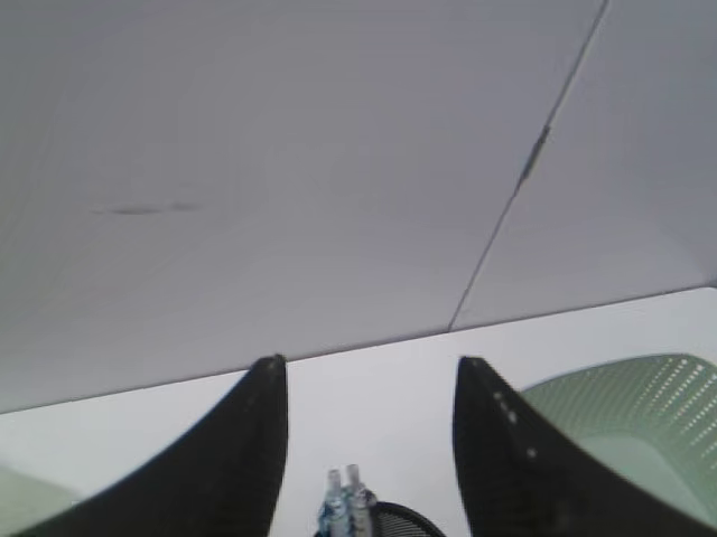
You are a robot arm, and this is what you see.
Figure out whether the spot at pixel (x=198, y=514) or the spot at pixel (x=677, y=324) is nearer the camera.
spot at pixel (x=198, y=514)

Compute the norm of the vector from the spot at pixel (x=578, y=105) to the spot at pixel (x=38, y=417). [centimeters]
41.9

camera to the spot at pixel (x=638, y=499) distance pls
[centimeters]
6.9

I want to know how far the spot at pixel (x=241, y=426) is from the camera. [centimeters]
8.7

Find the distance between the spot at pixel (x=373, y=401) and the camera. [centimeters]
43.2

